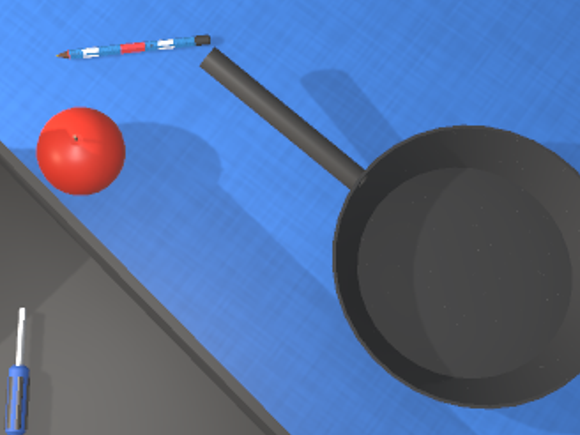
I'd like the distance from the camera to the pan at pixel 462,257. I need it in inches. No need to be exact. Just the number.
37
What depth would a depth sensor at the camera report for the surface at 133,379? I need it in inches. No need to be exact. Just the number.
36
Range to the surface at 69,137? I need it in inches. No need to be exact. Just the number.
34
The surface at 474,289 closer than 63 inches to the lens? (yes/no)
yes
